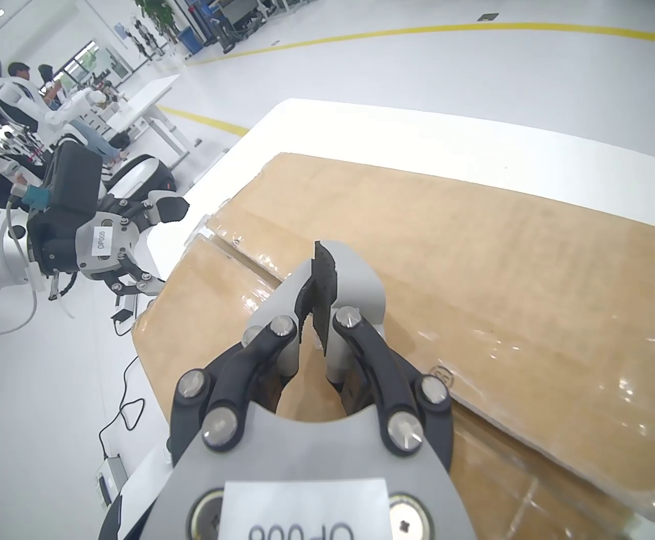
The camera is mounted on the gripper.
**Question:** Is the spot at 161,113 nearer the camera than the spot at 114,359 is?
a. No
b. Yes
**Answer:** a

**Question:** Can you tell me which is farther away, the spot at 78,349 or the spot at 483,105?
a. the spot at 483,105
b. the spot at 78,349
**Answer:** b

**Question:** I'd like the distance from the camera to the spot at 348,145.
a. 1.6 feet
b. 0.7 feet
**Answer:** a

